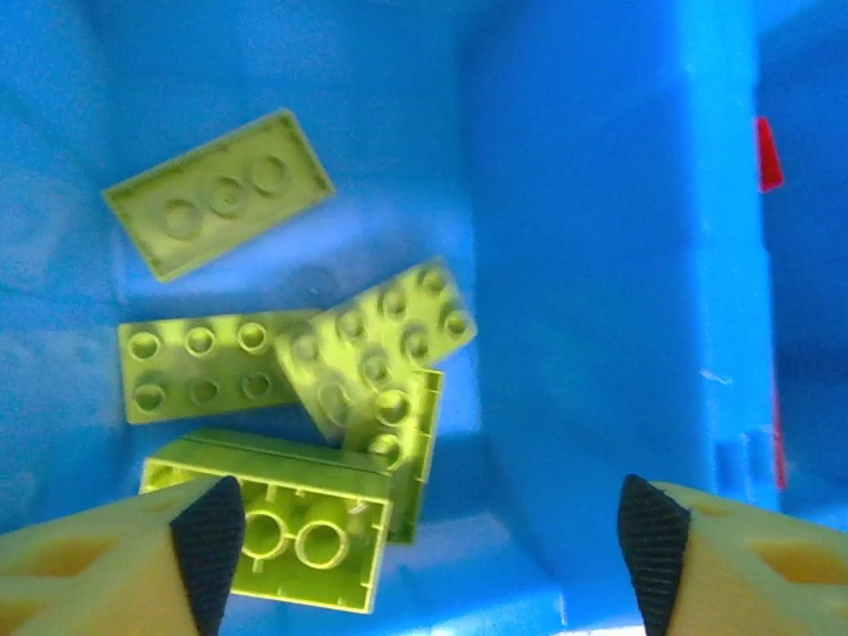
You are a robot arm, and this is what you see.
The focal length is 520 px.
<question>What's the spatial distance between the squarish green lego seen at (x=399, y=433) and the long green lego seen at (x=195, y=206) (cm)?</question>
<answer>9.7 centimeters</answer>
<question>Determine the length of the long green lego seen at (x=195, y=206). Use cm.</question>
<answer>6.3 centimeters</answer>
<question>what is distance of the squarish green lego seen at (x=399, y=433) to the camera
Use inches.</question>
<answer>6.6 inches</answer>
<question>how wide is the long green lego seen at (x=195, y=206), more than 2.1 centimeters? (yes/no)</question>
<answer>Yes</answer>
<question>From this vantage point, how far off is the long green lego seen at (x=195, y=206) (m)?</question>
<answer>0.162 meters</answer>
